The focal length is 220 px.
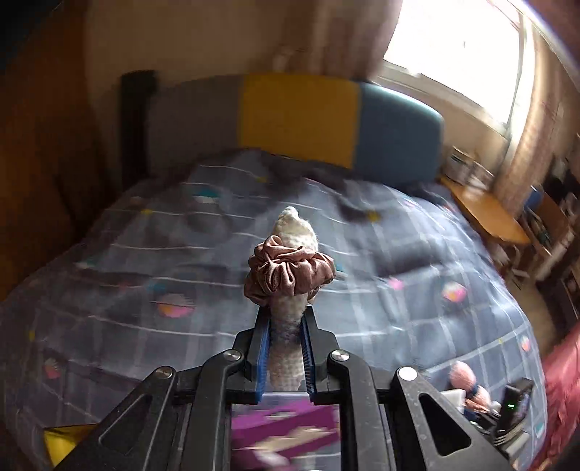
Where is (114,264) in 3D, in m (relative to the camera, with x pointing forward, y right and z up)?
(0.404, -0.394, -0.027)

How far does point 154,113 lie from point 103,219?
41.8 centimetres

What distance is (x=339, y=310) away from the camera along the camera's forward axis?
1.353 feet

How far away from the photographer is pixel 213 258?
408 millimetres

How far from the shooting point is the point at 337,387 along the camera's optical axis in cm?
6.2

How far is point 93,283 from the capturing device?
379 millimetres

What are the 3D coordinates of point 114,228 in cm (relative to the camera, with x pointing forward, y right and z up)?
(51.2, -50.2, 7.3)

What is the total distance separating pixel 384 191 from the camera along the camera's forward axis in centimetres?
62.4

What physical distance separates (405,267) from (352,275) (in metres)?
0.131

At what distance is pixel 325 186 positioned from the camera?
64.7 cm

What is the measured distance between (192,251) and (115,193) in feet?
3.561

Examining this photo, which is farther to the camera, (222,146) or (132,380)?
(222,146)

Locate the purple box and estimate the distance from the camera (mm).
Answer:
(286, 431), 151 mm

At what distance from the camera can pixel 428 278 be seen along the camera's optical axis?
42.4 centimetres

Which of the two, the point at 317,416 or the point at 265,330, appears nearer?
the point at 265,330

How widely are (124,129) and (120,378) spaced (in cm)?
90.0

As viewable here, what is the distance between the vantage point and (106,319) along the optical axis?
0.310 m

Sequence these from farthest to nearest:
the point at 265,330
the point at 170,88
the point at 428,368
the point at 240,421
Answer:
the point at 170,88 → the point at 428,368 → the point at 240,421 → the point at 265,330
